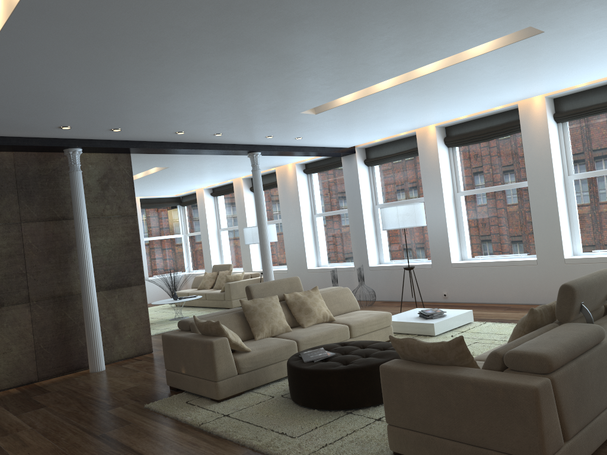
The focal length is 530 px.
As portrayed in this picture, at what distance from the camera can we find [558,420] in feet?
8.81

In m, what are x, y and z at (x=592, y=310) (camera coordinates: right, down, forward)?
(2.02, 0.58, 3.68)

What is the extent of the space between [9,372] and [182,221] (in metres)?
9.86

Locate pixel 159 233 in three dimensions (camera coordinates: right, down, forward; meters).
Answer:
(-4.26, 0.17, 15.52)

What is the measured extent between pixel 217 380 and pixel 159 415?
588mm

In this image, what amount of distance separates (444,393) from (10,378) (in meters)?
5.59

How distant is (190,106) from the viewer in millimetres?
5789

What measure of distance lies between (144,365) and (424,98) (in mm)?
4981

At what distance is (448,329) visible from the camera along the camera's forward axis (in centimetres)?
660

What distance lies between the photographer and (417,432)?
123 inches

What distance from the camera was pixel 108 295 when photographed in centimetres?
723

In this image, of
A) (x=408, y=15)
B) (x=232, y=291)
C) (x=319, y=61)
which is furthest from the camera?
(x=232, y=291)

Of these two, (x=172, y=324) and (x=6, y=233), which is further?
(x=172, y=324)

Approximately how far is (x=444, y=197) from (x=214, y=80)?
512cm

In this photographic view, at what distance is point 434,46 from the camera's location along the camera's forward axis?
15.5 ft

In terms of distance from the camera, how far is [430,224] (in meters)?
9.10

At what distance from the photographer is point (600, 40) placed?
16.8ft

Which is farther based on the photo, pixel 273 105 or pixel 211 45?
pixel 273 105

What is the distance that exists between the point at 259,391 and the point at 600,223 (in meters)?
5.44

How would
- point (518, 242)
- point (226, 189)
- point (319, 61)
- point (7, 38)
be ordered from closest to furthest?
point (7, 38), point (319, 61), point (518, 242), point (226, 189)

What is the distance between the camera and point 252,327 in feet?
18.4

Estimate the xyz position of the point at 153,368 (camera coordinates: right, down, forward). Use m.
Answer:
(-1.87, 1.76, 6.55)

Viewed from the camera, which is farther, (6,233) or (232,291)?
(232,291)
